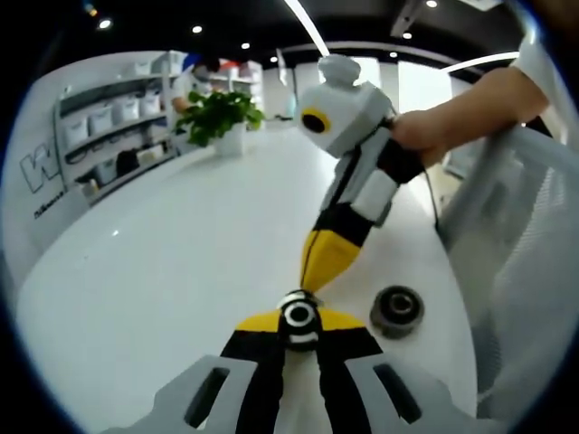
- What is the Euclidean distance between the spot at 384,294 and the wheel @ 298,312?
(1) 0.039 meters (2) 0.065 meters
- 2
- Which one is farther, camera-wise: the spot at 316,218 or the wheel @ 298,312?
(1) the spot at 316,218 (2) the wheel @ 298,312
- 1
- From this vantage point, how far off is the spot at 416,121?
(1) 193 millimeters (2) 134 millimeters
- 2
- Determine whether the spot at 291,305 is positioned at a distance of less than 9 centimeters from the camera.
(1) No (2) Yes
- 1
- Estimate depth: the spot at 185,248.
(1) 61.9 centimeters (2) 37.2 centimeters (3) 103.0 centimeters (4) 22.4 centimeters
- 4
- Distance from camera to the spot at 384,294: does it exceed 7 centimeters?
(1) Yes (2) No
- 1
